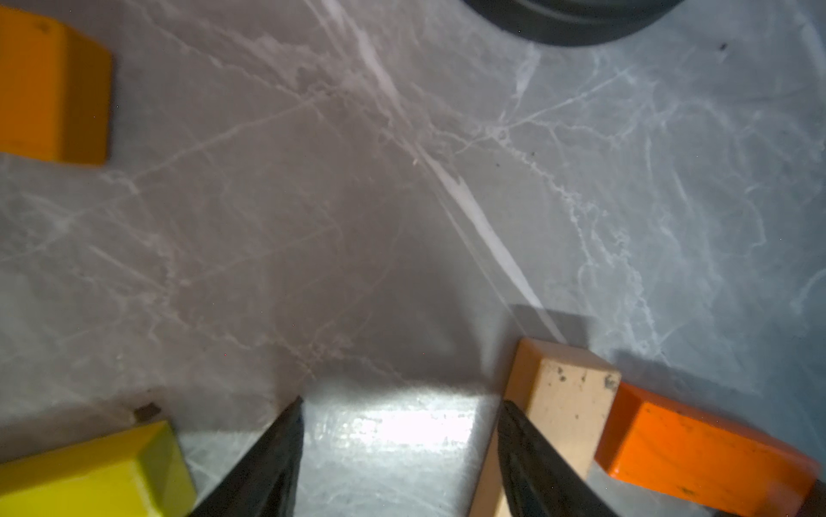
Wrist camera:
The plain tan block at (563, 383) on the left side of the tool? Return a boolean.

False

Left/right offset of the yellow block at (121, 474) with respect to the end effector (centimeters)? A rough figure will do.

8 centimeters to the left to line up with the yellow block at (121, 474).

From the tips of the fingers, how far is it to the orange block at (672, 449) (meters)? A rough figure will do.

0.09 meters in a straight line.

